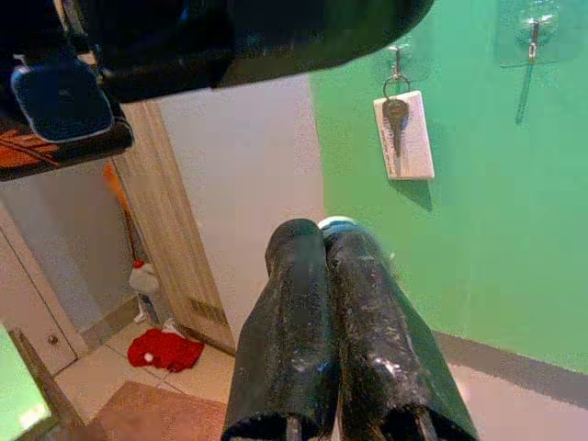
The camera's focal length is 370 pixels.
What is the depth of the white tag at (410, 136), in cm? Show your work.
Real size ~ 4.5 cm
Edges: (381, 142), (427, 134)
Apparent size = sqrt((427 - 381)**2 + (142 - 134)**2) = 47 px
Depth = focal length * real size / apparent size = 370 * 4.5 / 47 = 35.4 cm
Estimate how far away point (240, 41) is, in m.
0.06
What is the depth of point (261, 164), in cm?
48.5
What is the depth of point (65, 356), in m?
1.17
